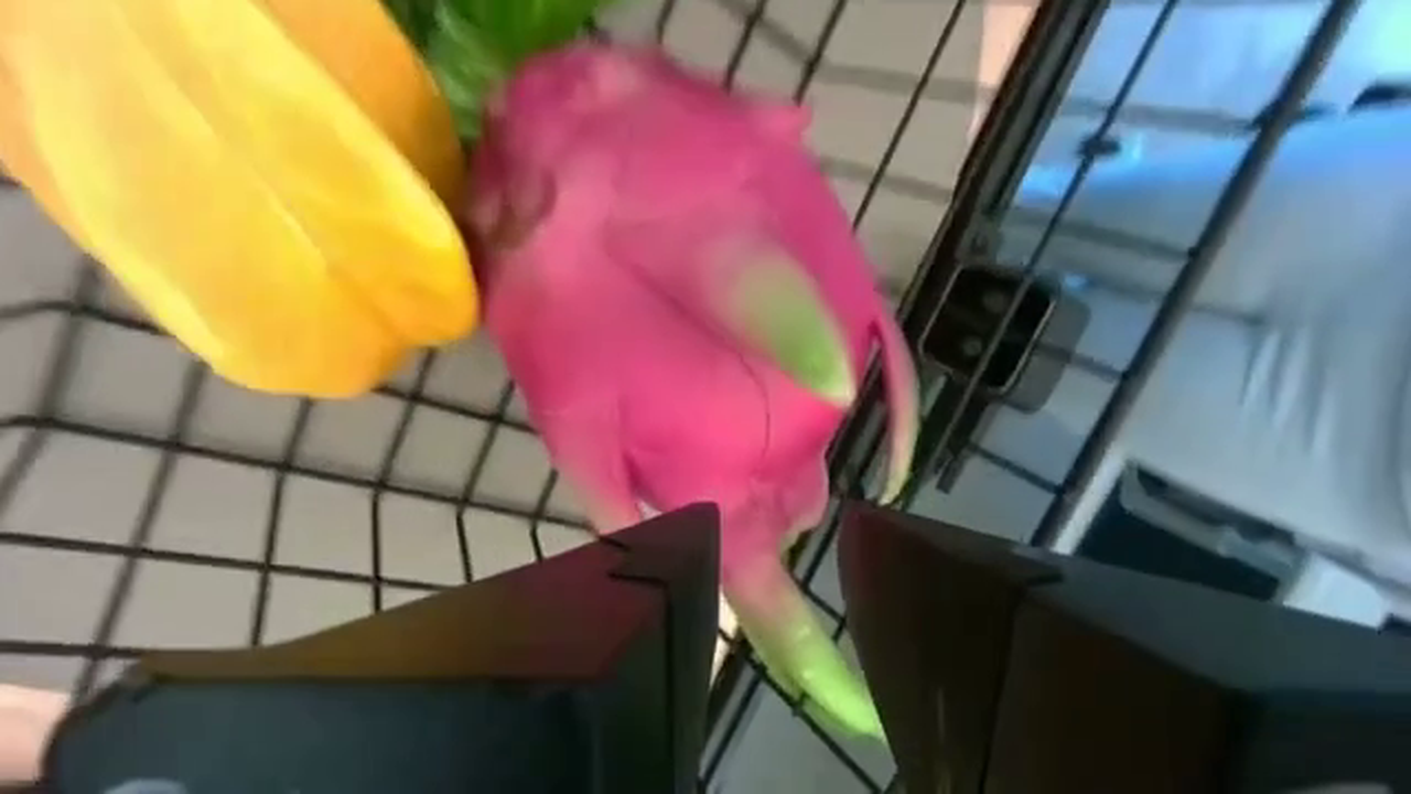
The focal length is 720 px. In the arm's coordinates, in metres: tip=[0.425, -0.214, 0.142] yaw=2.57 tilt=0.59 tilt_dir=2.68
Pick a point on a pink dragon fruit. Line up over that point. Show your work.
Pink dragon fruit: at (688, 318)
Going straight down, the gripper lands at: (603, 426)
Gap right in the picture ≈ 0.012 m
Gap up in the picture ≈ 0.026 m
Picture right, in the arm's axes = (cos(yaw), sin(yaw)) = (cos(2.57), sin(2.57)) = (-0.841, 0.541)
Picture up, in the arm's axes = (-sin(yaw), cos(yaw)) = (-0.541, -0.841)
Move = gap right × picture right + gap up × picture up = 0.012 × (-0.841, 0.541) + 0.026 × (-0.541, -0.841) = (-0.024, -0.015) m
Goal = tip + move = (0.425, -0.214) + (-0.024, -0.015) = (0.401, -0.229) m
Length of the move = √((-0.024)² + (-0.015)²) = 0.028 m
Lined up to begin with (within 0.02 m)? 0.028 ≥ 0.02, so no
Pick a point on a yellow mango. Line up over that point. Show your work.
Yellow mango: at (228, 131)
Going straight down, the gripper lands at: (603, 426)
Gap right in the picture ≈ -0.060 m
Gap up in the picture ≈ 0.060 m
Picture right, in the arm's axes = (cos(yaw), sin(yaw)) = (cos(2.57), sin(2.57)) = (-0.841, 0.541)
Picture up, in the arm's axes = (-sin(yaw), cos(yaw)) = (-0.541, -0.841)
Move = gap right × picture right + gap up × picture up = -0.060 × (-0.841, 0.541) + 0.060 × (-0.541, -0.841) = (0.018, -0.083) m
Goal = tip + move = (0.425, -0.214) + (0.018, -0.083) = (0.443, -0.297) m
Length of the move = √(0.018² + (-0.083)²) = 0.085 m
Lined up to begin with (within 0.02 m)? 0.085 ≥ 0.02, so no
